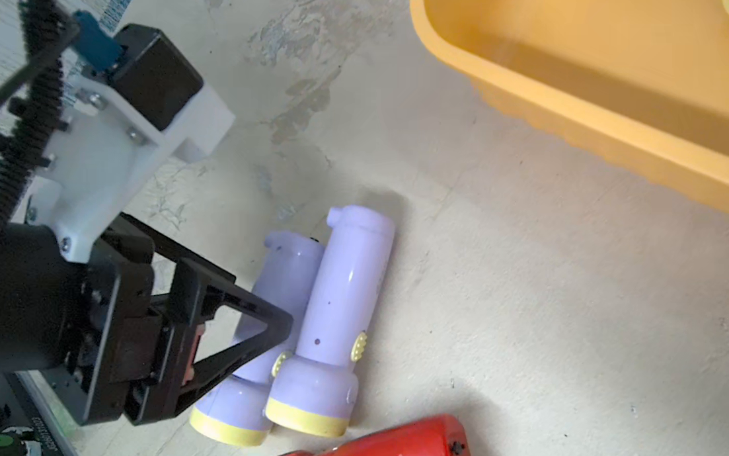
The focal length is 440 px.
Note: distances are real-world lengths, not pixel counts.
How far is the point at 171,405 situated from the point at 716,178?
0.768ft

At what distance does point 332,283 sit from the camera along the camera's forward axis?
0.258 metres

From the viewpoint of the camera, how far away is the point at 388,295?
0.277 meters

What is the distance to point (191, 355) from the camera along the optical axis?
21.5 centimetres

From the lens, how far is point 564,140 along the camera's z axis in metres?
0.244

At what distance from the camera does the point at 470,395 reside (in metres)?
0.227

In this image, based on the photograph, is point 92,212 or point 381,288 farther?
point 381,288

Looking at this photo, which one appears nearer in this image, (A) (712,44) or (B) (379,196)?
(A) (712,44)

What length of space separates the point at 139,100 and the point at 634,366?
238 millimetres

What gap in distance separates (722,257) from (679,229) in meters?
0.023

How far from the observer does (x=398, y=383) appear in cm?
25.4

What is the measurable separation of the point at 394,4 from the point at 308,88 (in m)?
0.087

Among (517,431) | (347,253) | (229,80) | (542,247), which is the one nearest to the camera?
(517,431)

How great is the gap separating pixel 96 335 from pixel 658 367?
243 mm

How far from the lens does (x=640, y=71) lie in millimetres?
226

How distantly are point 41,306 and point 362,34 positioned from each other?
10.38 inches

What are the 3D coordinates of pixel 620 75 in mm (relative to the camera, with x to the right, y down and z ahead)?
(140, -78, 232)

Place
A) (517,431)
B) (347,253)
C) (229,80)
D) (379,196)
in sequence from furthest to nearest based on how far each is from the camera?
(229,80), (379,196), (347,253), (517,431)

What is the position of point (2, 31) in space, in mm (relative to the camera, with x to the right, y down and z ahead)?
(-376, -189, 597)

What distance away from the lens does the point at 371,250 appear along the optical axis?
0.261m

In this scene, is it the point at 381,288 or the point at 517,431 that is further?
the point at 381,288

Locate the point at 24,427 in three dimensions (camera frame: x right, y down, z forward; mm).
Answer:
(-284, 163, 428)

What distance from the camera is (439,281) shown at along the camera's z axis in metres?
0.261
